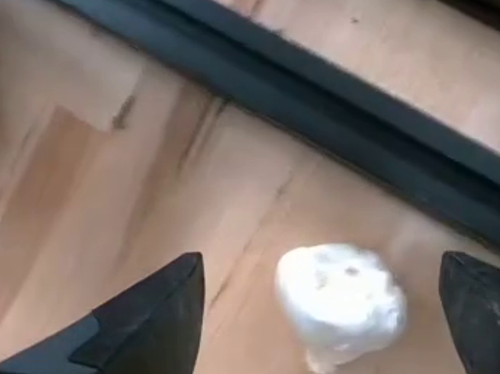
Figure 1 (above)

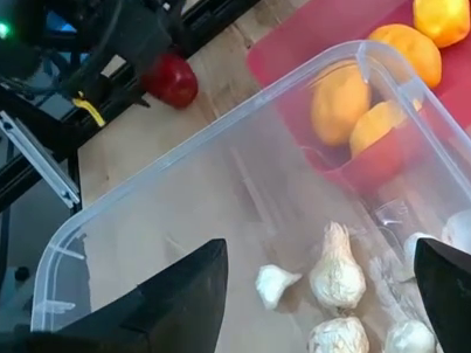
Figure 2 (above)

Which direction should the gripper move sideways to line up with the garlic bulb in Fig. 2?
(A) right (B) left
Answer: (A)
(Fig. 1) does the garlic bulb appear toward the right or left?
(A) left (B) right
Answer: (B)
